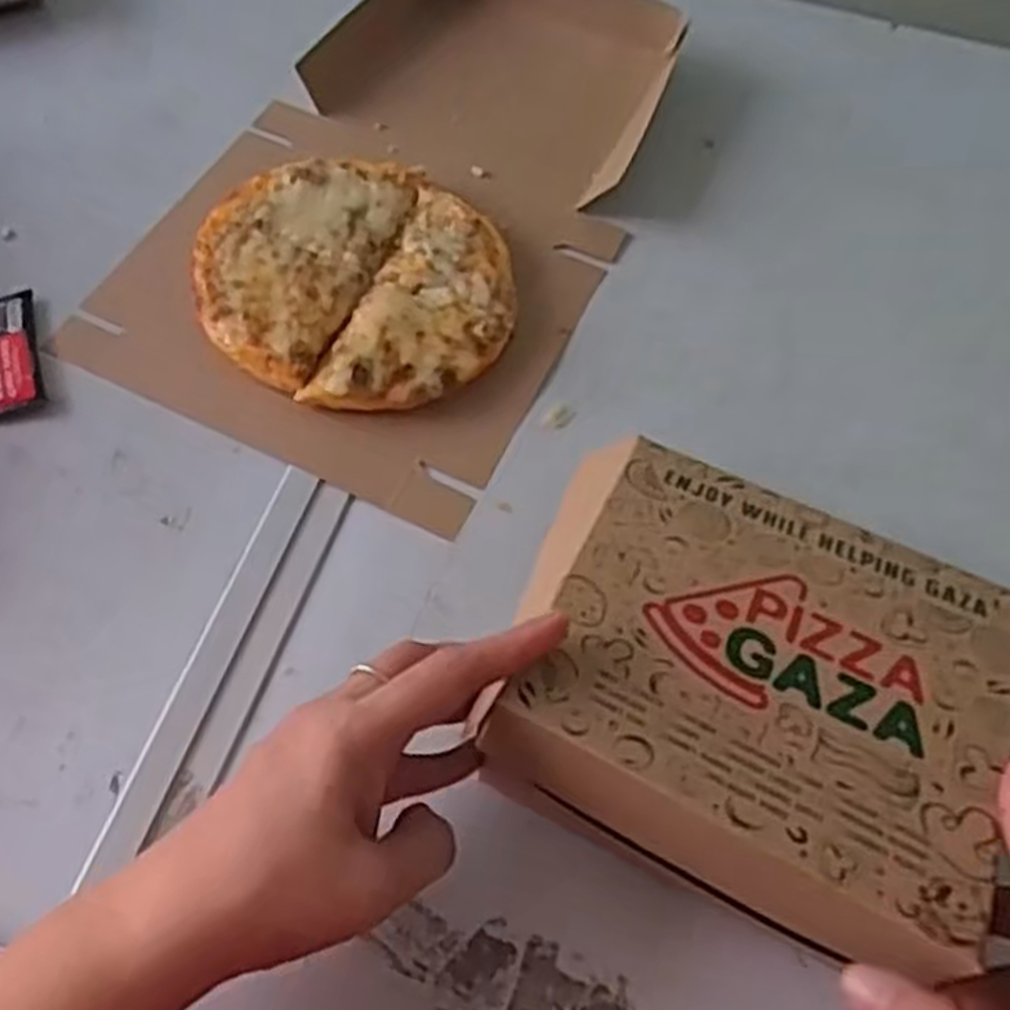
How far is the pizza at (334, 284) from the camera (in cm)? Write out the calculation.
Edge pixels: (191, 284), (515, 284)
True size ≈ 15.3 cm
Size in the image = 515 − 191 = 324 px
Focal length ≈ 1030 px
Distance = focal length × true size ÷ size in the image = 1030 × 15.3 ÷ 324 = 48.6 cm
